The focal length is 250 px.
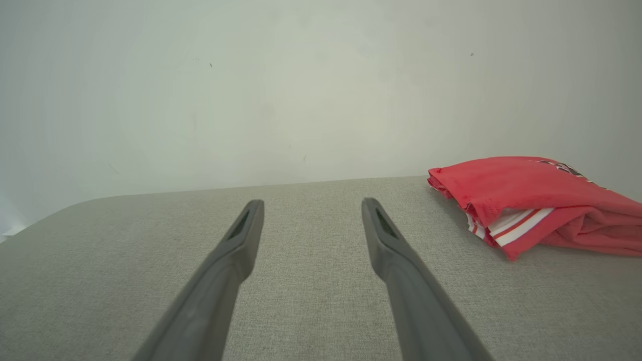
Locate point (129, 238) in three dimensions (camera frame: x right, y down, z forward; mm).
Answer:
(-280, 58, 354)

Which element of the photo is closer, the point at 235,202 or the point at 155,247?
the point at 155,247

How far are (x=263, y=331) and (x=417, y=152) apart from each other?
542mm

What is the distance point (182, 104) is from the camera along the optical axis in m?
0.614

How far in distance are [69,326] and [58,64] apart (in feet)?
2.437

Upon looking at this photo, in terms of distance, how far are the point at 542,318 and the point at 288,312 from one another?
0.701 ft

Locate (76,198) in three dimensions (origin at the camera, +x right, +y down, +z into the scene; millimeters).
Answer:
(-802, -3, 780)

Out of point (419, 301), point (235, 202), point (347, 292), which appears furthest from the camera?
point (235, 202)

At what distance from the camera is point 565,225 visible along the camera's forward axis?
0.235 metres

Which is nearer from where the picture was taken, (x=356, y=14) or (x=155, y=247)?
(x=155, y=247)

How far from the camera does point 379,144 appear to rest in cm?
60.6

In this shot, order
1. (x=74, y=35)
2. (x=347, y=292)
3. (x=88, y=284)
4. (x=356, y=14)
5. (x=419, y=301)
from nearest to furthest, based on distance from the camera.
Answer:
1. (x=419, y=301)
2. (x=347, y=292)
3. (x=88, y=284)
4. (x=356, y=14)
5. (x=74, y=35)

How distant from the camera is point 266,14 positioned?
1.681 ft

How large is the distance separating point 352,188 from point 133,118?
0.624m

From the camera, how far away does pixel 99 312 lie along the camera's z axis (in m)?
0.243

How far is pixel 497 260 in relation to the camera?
0.813 ft

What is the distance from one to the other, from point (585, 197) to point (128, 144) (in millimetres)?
927

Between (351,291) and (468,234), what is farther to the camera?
(468,234)

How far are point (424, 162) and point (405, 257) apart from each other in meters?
0.593

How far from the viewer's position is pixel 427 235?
292 millimetres

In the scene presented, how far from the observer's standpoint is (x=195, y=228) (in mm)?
356

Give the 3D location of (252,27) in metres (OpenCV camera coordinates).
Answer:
(-0.147, -0.374, 0.525)

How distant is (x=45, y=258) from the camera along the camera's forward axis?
0.335 meters
